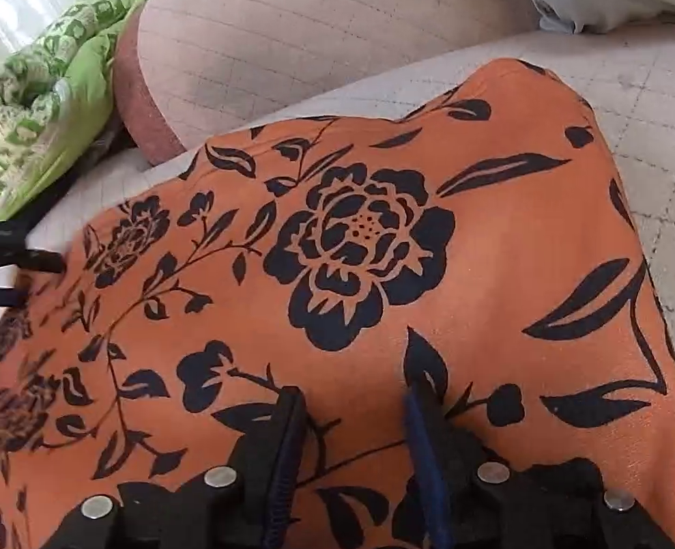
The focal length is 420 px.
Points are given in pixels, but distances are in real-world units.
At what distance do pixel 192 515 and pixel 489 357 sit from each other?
81 millimetres

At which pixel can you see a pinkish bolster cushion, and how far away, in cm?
(317, 16), 36.2 cm

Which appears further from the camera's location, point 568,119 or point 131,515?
point 568,119

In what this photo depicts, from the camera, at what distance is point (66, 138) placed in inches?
16.75

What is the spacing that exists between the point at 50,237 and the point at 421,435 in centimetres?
55.1

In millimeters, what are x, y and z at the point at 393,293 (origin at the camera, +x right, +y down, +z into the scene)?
(17, 6, 127)

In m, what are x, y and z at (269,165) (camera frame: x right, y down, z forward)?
(-0.034, -0.055, 0.204)

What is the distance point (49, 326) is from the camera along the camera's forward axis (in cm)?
23.9

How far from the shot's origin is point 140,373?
158 mm

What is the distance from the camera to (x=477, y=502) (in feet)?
0.23

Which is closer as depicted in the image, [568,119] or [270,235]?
[568,119]

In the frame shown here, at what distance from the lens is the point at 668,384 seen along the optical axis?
74 mm

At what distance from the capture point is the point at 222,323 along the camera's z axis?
15.5cm

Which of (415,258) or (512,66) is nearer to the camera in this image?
(415,258)

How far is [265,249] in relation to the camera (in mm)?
171

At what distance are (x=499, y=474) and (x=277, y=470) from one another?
0.05m

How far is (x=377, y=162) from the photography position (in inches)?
6.64
